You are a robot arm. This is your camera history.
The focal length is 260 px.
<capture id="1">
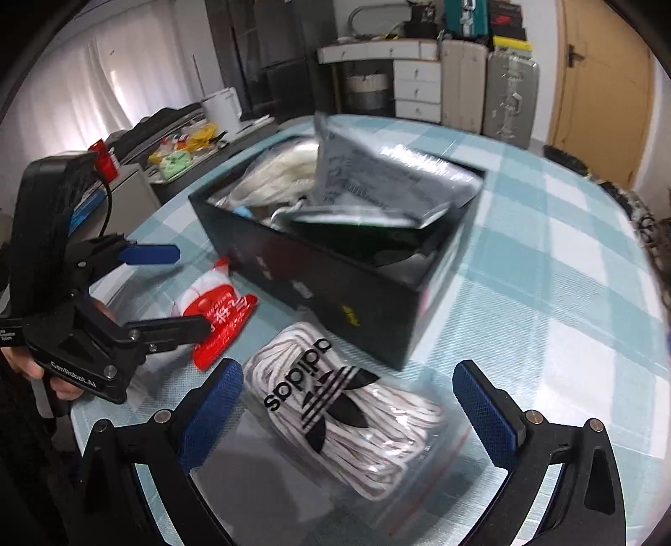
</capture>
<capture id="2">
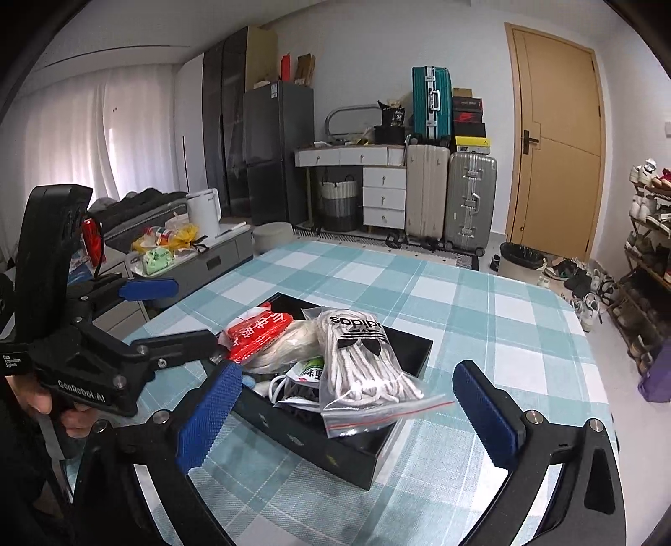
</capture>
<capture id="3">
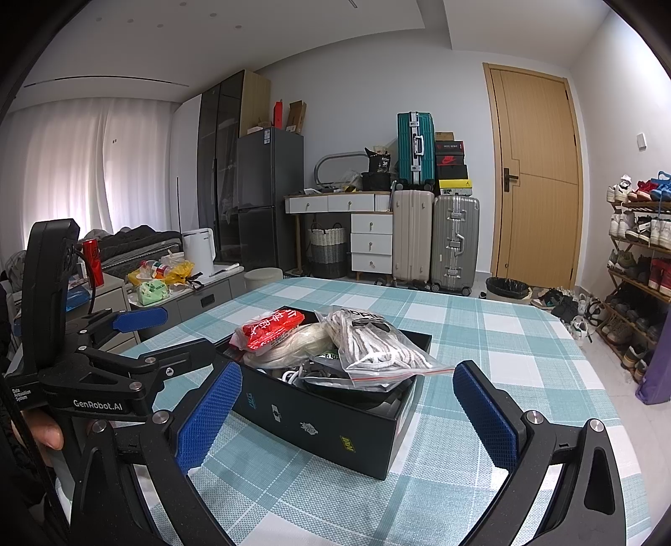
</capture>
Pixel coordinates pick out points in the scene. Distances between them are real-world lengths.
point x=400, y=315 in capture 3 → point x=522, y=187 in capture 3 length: 2.17 metres
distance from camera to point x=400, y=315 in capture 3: 0.46 metres
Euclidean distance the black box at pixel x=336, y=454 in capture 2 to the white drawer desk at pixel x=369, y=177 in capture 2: 1.96 metres
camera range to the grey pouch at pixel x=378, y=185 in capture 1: 0.12 metres
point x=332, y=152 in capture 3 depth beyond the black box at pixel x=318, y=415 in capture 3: 2.15 metres
